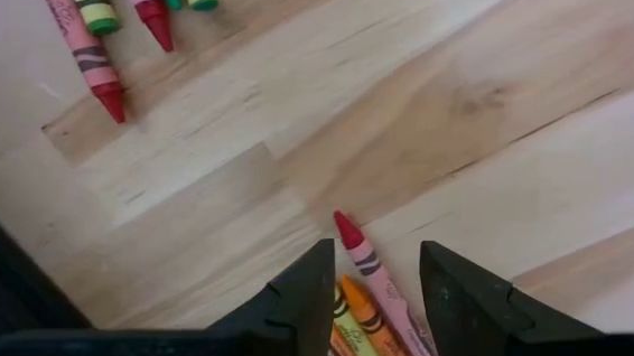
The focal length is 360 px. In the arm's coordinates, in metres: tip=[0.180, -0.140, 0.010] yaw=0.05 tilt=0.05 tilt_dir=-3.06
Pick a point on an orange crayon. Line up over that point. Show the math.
Orange crayon: pixel (363, 310)
Going straight down, the gripper lands at: (377, 225)
Gap right in the picture ≈ -0.005 m
Gap up in the picture ≈ -0.031 m
Picture right, in the arm's axes = (cos(yaw), sin(yaw)) = (cos(0.05), sin(0.05)) = (0.999, 0.050)
Picture up, in the arm's axes = (-sin(yaw), cos(yaw)) = (-0.050, 0.999)
Move = gap right × picture right + gap up × picture up = -0.005 × (0.999, 0.050) + (-0.031) × (-0.050, 0.999) = (-0.003, -0.031) m
Target = tip + move = (0.180, -0.140) + (-0.003, -0.031) = (0.177, -0.171) m
Distance to move = √((-0.003)² + (-0.031)²) = 0.031 m
Lined up to begin with (within 0.02 m)? 0.031 ≥ 0.02, so no
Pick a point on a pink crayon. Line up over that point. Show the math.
Pink crayon: pixel (393, 305)
Going straight down, the gripper lands at: (377, 225)
Gap right in the picture ≈ 0.007 m
Gap up in the picture ≈ -0.029 m
Picture right, in the arm's axes = (cos(yaw), sin(yaw)) = (cos(0.05), sin(0.05)) = (0.999, 0.050)
Picture up, in the arm's axes = (-sin(yaw), cos(yaw)) = (-0.050, 0.999)
Move = gap right × picture right + gap up × picture up = 0.007 × (0.999, 0.050) + (-0.029) × (-0.050, 0.999) = (0.008, -0.029) m
Target = tip + move = (0.180, -0.140) + (0.008, -0.029) = (0.188, -0.169) m
Distance to move = √(0.008² + (-0.029)²) = 0.030 m
Lined up to begin with (within 0.02 m)? 0.030 ≥ 0.02, so no
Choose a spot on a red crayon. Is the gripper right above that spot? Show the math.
Red crayon: pixel (85, 44)
Going straight down, the gripper lands at: (377, 225)
Gap right in the picture ≈ -0.092 m
Gap up in the picture ≈ 0.062 m
Picture right, in the arm's axes = (cos(yaw), sin(yaw)) = (cos(0.05), sin(0.05)) = (0.999, 0.050)
Picture up, in the arm's axes = (-sin(yaw), cos(yaw)) = (-0.050, 0.999)
Move = gap right × picture right + gap up × picture up = -0.092 × (0.999, 0.050) + 0.062 × (-0.050, 0.999) = (-0.095, 0.057) m
Target = tip + move = (0.180, -0.140) + (-0.095, 0.057) = (0.085, -0.083) m
Distance to move = √((-0.095)² + 0.057²) = 0.111 m
Lined up (within 0.02 m)? 0.111 ≥ 0.02, so no
